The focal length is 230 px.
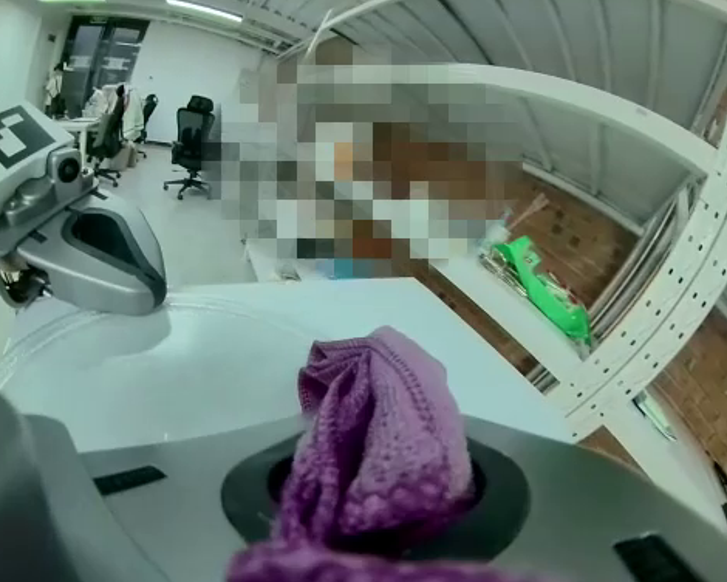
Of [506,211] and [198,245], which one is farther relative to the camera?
[198,245]

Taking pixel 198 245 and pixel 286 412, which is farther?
pixel 198 245

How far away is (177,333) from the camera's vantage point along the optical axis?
13.1 cm

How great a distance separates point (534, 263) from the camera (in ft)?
1.383

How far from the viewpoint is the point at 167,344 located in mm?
122

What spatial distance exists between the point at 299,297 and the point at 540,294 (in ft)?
1.491

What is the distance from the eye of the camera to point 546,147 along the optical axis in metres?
0.569

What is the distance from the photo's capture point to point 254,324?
0.549 ft

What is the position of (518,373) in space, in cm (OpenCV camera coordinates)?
(19.5, 10.6, 24.9)

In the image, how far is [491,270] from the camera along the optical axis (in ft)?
1.539

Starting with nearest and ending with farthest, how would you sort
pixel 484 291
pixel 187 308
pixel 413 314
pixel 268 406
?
1. pixel 268 406
2. pixel 187 308
3. pixel 413 314
4. pixel 484 291

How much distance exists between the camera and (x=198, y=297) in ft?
0.532

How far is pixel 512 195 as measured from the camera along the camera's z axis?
903 millimetres

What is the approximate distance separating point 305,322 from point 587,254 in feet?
3.473

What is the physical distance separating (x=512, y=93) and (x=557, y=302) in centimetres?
44.9

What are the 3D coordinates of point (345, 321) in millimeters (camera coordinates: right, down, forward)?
(-17, 28, 215)

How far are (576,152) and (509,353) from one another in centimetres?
86.8
